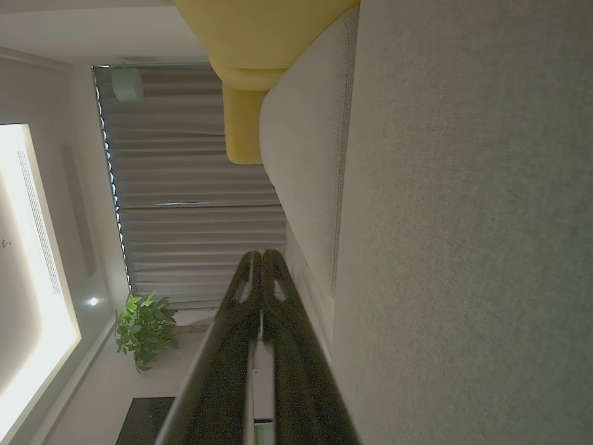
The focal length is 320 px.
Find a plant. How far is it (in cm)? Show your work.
Position in the image: (145, 322)
Opposite edges: (115, 335), (172, 331)
Size in pixels = √((172 − 115)² + (335 − 331)²) = 57 px
True size ≈ 60.2 cm
Depth = focal length × true size ÷ size in pixels = 320 × 60.2 ÷ 57 = 338.0 cm
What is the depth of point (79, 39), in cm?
215.5
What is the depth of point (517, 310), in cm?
14.3
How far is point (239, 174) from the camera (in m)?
3.79
